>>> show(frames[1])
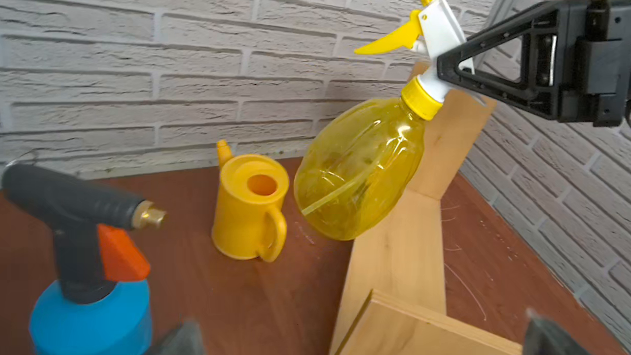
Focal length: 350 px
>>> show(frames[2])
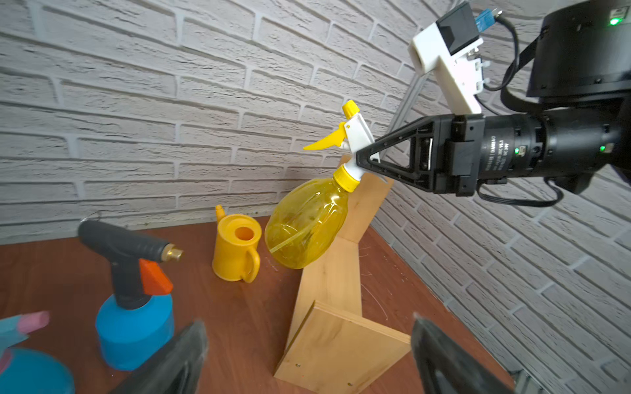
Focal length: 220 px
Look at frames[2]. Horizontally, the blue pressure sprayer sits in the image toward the left.
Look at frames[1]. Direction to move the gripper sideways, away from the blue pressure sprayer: right.
